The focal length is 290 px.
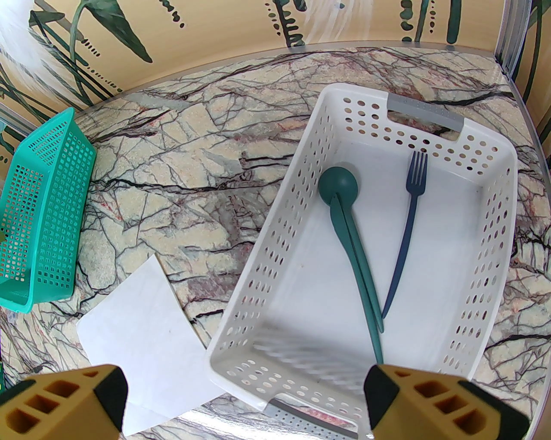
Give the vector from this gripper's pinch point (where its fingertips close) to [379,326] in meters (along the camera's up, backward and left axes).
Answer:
(-0.051, -0.154, -0.124)

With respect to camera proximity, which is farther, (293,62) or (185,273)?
(293,62)

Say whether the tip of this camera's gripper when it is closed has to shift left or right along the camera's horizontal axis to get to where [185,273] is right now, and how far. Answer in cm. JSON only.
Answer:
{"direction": "left", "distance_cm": 7.8}

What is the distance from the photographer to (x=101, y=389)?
0.224ft

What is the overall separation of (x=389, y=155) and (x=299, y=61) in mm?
208

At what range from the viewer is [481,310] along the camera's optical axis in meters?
0.169

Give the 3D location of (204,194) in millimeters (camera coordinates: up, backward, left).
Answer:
(36, -365, 57)

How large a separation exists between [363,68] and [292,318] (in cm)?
34.0

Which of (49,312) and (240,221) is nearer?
(240,221)

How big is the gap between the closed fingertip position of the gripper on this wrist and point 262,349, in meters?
0.210

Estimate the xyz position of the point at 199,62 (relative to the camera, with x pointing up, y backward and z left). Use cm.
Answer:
(29.5, -46.6, 9.0)

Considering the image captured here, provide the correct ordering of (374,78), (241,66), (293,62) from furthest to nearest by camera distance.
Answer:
1. (241,66)
2. (293,62)
3. (374,78)

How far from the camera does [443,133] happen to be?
0.275 metres

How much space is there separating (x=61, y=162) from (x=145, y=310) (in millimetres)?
271

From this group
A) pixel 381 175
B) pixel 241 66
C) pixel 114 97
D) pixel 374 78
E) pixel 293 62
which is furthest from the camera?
pixel 114 97

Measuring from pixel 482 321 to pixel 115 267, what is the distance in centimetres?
44.5

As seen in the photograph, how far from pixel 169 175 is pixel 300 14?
0.320m

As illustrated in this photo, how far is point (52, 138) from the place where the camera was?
456 mm

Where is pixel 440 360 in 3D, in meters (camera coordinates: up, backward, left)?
(-0.134, -0.204, -0.185)

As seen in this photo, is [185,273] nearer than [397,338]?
No

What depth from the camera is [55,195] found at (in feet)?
1.224

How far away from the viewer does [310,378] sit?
25.5 centimetres

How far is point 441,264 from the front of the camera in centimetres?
24.0

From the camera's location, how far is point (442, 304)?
22.8 centimetres

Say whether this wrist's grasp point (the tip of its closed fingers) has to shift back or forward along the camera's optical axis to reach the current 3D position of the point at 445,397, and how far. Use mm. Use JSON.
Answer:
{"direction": "back", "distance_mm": 35}

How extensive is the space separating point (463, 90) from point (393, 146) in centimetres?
17.0

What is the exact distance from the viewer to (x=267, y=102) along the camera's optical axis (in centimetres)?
37.5
